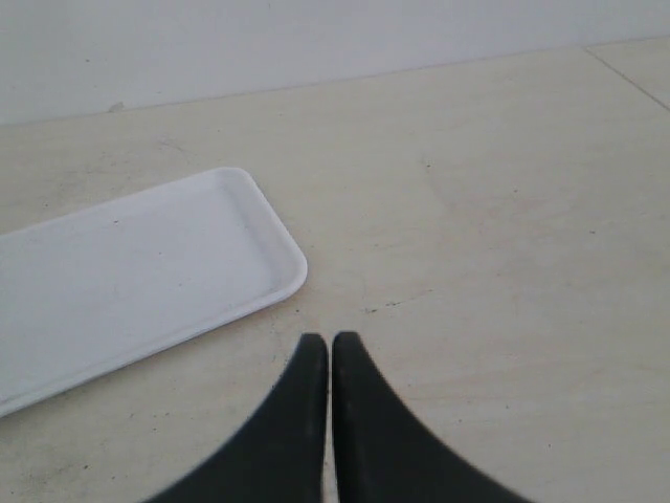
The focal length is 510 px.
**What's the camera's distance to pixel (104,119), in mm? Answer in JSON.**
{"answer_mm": 630}

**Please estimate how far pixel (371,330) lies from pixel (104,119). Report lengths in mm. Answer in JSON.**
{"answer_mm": 470}

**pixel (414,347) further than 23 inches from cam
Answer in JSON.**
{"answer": false}

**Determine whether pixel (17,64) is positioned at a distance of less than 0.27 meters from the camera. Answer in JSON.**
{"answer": false}

